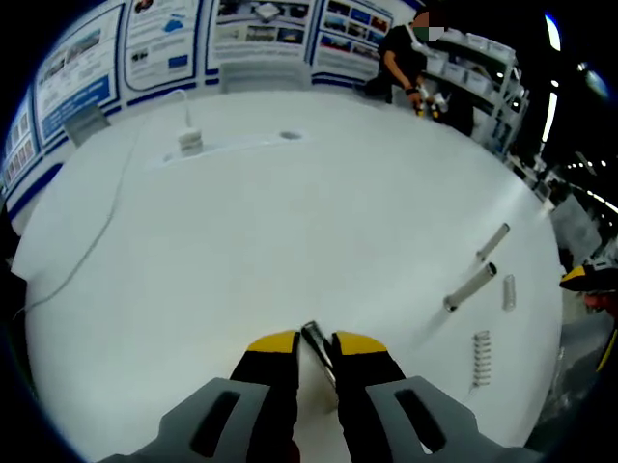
<question>For my depth test, please say which of the surface at column 330, row 345 and the surface at column 298, row 299 is the farther object.</question>
<answer>the surface at column 298, row 299</answer>
<question>Who is nearer to the camera, the surface at column 182, row 148 or the surface at column 404, row 359?</question>
<answer>the surface at column 404, row 359</answer>
<question>Is the gap between the camera and the surface at column 435, row 270 smaller than 40 cm?</question>
<answer>yes</answer>
<question>Estimate depth: the surface at column 402, row 348. (Unit: centimeters)</question>
<answer>12.3 cm</answer>
<question>How far from the camera would you say the surface at column 459, row 245 is, in centimeters?</question>
<answer>20.9 cm</answer>
<question>From the surface at column 298, row 299, how far is the surface at column 402, row 348, in centimeters?</question>
<answer>8.5 cm</answer>
